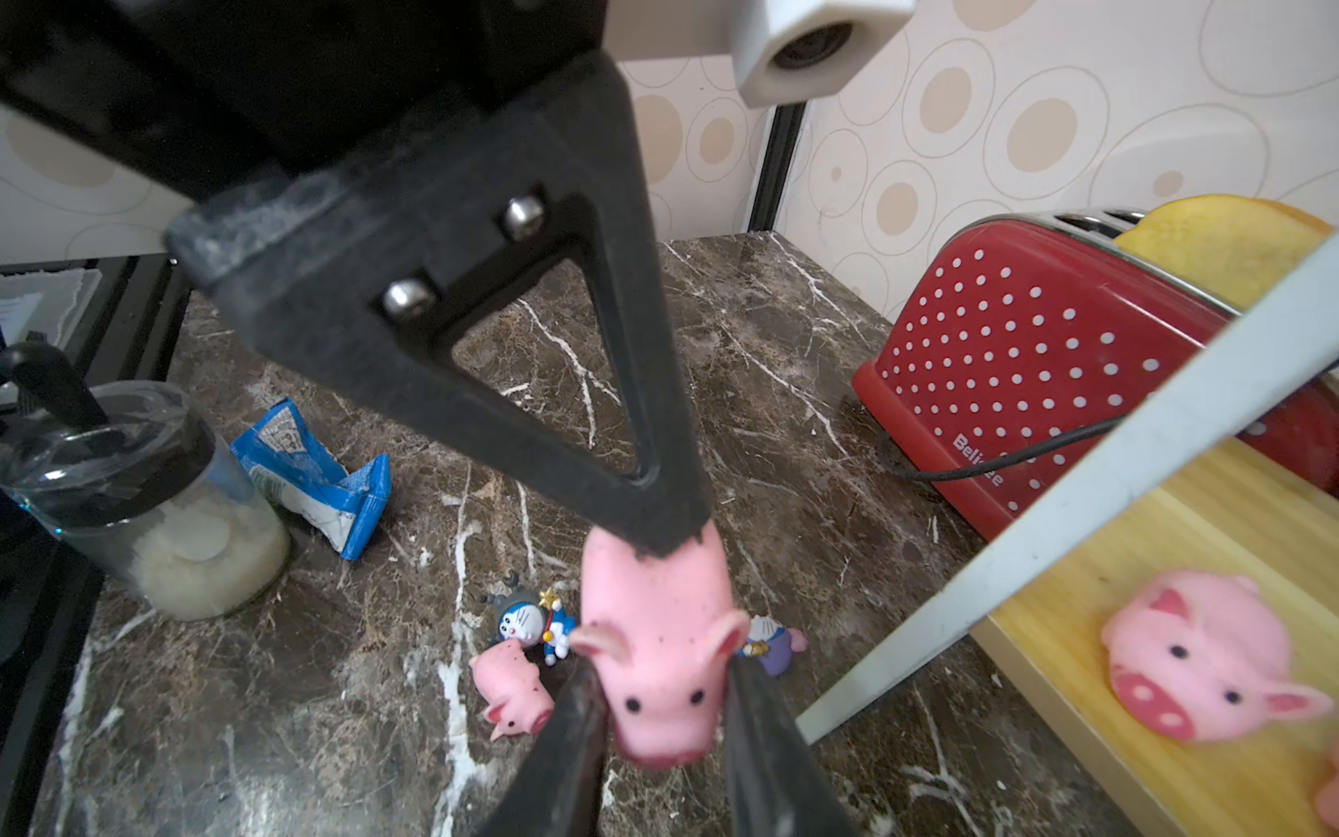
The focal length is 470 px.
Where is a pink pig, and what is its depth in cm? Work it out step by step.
Pixel: (662, 632)
Edge pixels: (577, 650), (743, 643)
Span in pixels = sqrt((743 - 577)**2 + (650 - 643)**2) = 166 px
Physical span ~ 3.1 cm
Distance = focal length * physical span / span in pixels = 470 * 3.1 / 166 = 8.8 cm
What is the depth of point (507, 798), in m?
0.06
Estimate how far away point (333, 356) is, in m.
0.06
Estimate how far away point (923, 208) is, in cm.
56.0
